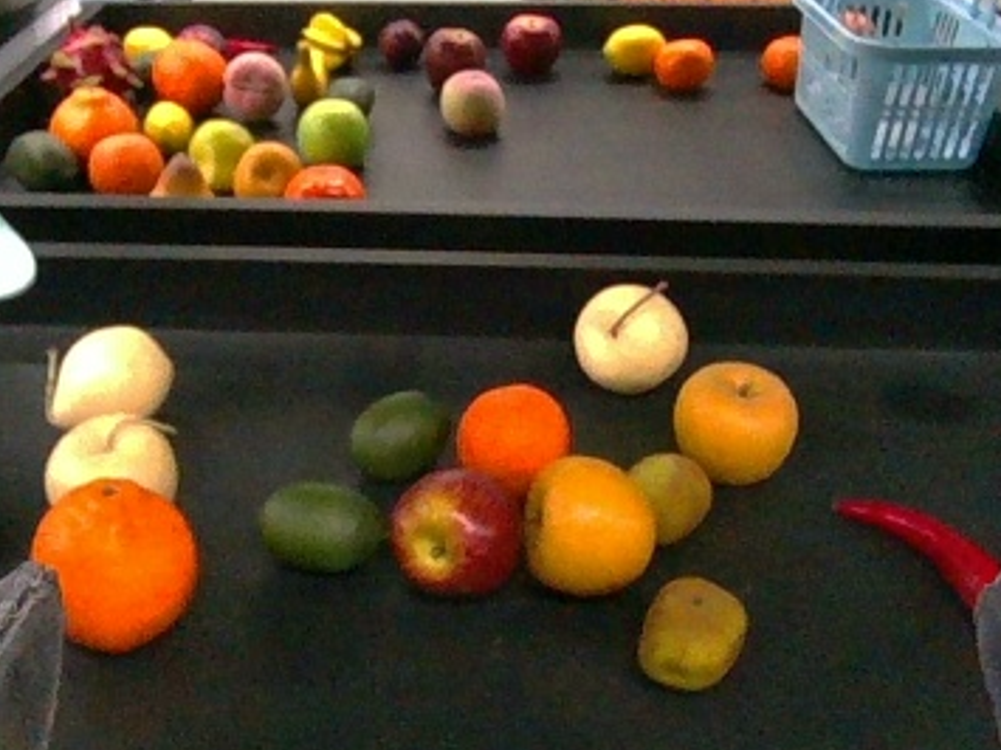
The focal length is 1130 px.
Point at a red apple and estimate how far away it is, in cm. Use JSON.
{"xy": [455, 534], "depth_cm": 67.8}
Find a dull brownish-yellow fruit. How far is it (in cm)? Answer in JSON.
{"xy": [695, 632], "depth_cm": 63.4}
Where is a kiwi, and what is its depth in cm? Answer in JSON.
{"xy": [666, 494], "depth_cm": 74.5}
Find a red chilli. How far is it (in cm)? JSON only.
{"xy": [954, 551], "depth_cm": 72.2}
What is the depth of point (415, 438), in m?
0.797
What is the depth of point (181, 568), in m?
0.662
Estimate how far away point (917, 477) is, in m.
0.816
